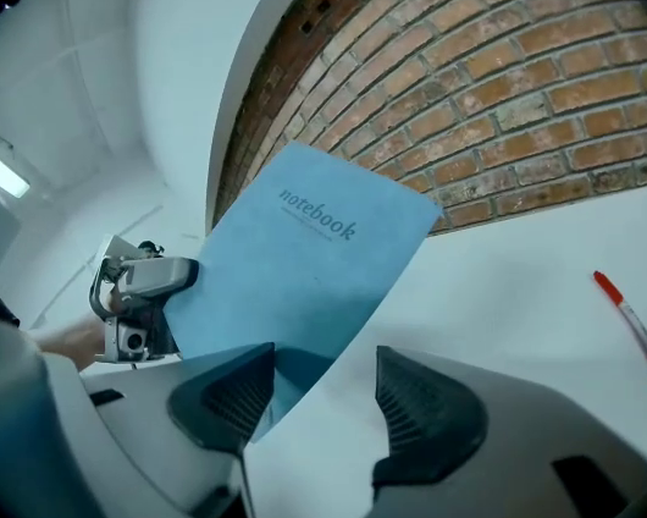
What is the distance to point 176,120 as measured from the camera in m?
0.752

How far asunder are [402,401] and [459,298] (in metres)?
0.211

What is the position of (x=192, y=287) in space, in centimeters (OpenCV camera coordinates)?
(-11.6, 2.6, 14.3)

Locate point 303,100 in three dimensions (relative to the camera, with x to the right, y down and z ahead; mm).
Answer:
(-63, -487, 464)

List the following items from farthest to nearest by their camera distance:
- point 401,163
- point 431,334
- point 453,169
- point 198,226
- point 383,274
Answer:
1. point 198,226
2. point 401,163
3. point 453,169
4. point 431,334
5. point 383,274

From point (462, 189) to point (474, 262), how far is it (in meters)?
0.232

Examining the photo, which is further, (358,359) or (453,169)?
(453,169)

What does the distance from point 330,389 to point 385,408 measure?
0.178m

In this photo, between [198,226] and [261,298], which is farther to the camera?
[198,226]

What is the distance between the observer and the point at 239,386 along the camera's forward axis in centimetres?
6.4

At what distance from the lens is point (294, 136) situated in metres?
0.577

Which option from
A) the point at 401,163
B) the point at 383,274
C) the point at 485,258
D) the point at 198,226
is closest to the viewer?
the point at 383,274

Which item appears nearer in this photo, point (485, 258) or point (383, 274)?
point (383, 274)

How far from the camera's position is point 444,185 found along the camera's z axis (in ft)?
1.278

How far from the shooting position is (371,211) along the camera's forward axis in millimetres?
132

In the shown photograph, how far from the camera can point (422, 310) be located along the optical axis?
0.799 feet

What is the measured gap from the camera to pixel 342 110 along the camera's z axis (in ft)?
1.389

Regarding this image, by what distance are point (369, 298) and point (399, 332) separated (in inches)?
6.44

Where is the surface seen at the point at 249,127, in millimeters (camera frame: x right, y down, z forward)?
(-321, -569, 670)

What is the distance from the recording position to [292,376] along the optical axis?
111mm

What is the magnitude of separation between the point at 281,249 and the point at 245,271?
34 millimetres

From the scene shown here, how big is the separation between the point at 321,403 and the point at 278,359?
16.0 cm

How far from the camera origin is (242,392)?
2.55 inches
